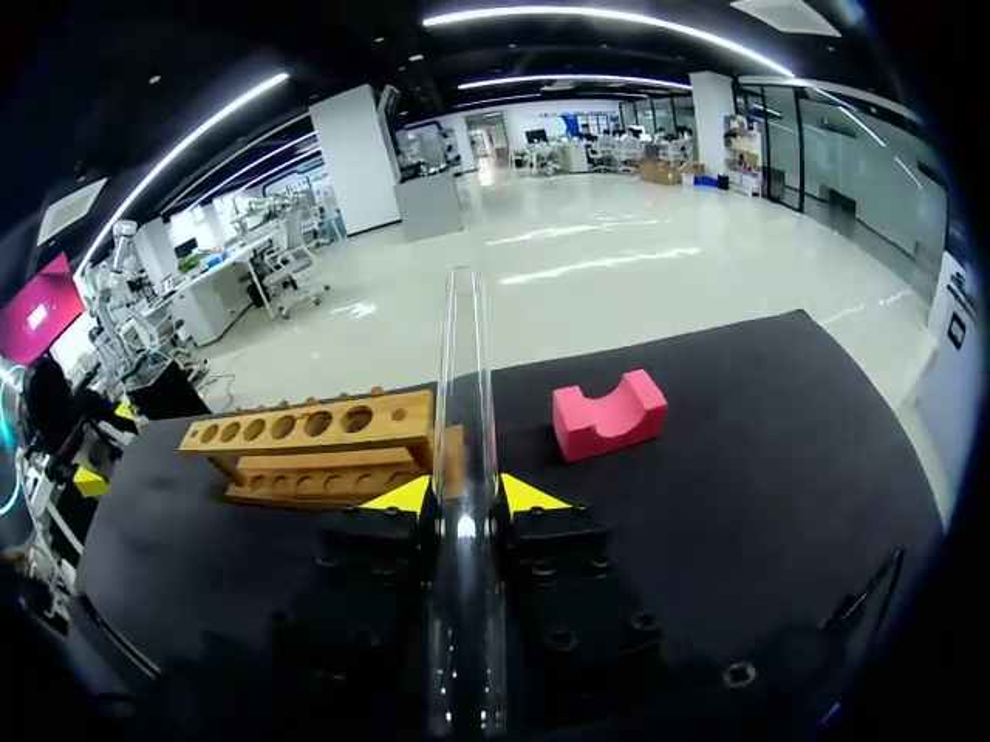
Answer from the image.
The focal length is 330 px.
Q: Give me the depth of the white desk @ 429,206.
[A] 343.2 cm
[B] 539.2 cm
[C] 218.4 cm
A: A
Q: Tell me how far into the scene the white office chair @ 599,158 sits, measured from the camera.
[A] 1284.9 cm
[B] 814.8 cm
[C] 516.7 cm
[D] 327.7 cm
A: C
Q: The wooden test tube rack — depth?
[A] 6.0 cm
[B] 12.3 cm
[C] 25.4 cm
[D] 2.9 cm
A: C
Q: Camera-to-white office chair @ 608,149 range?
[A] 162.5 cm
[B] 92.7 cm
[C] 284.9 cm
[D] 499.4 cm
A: D
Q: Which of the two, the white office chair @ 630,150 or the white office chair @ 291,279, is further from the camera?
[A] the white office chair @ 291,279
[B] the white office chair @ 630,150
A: B
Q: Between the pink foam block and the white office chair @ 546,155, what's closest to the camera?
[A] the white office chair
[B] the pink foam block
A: B
